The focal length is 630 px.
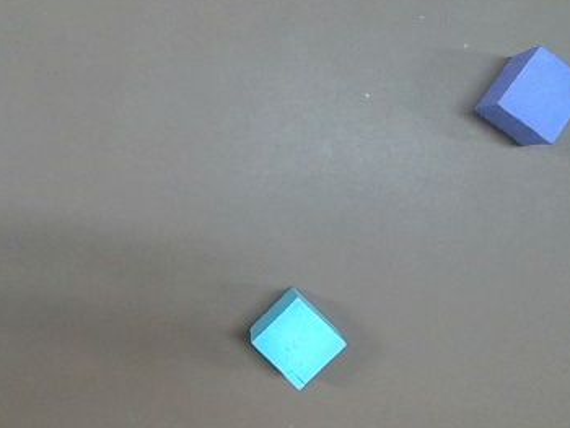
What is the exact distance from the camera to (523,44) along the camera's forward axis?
0.611 m

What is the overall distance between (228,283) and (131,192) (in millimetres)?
128

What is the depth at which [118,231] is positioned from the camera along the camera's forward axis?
594mm

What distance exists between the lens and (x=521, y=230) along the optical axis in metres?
0.621

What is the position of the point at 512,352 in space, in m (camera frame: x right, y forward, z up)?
(0.219, 0.627, -0.135)

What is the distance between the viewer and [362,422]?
2.039 feet

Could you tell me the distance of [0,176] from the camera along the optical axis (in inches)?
22.95

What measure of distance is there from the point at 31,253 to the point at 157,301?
130mm

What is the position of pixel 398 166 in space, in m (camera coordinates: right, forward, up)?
(0.106, 0.609, 0.045)

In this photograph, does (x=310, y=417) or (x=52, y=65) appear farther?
(x=310, y=417)

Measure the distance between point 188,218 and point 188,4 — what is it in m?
0.201

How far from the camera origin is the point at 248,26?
23.29 inches

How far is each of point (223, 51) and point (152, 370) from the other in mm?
314

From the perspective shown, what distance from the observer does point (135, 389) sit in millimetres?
604

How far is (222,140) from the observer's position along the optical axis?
0.596m

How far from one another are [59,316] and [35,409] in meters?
0.097

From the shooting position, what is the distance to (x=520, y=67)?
1.846ft

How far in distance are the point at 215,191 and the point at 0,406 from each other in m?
0.300

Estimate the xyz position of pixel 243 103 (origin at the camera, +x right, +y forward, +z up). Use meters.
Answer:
(-0.040, 0.596, 0.104)
